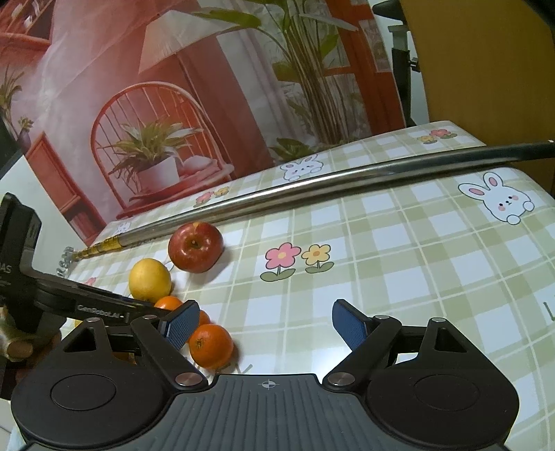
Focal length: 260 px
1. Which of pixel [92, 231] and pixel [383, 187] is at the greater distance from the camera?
Pixel [92, 231]
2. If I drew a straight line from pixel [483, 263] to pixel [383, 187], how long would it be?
166 millimetres
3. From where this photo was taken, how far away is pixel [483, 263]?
170 millimetres
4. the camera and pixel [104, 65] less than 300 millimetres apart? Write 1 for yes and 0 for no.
0
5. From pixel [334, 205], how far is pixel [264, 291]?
143 millimetres
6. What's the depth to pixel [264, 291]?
256 millimetres
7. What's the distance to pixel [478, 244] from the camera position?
185 millimetres
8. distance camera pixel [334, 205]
317 millimetres
